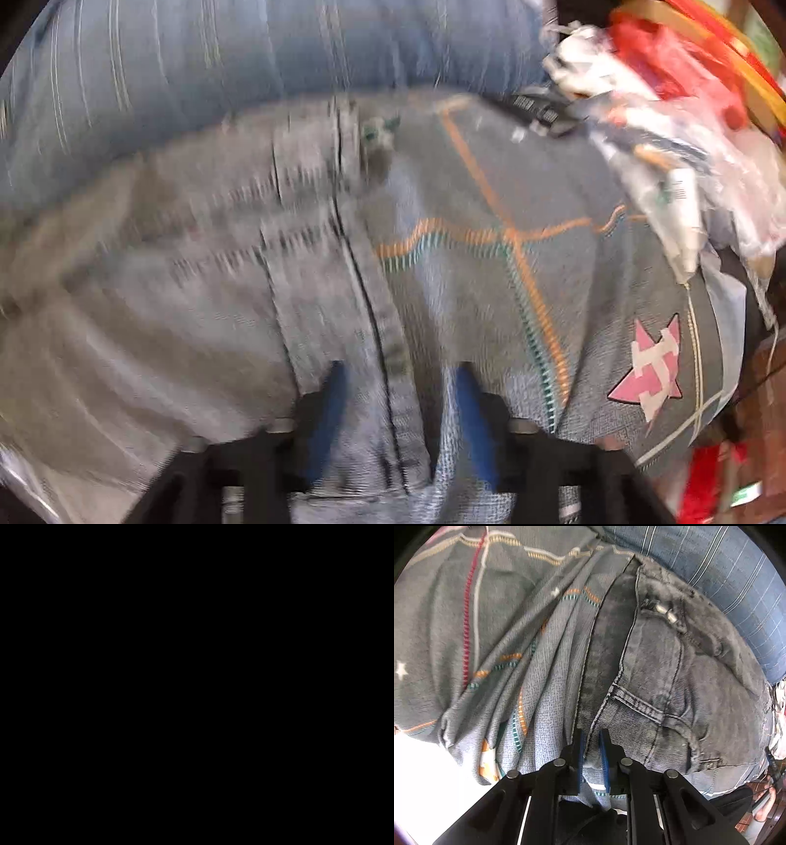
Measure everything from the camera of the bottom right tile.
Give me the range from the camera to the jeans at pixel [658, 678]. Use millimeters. 135
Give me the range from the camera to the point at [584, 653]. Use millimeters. 135
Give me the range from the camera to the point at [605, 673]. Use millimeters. 134
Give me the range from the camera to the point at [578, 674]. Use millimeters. 133
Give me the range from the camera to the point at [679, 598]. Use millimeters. 145
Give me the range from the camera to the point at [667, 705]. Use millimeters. 136
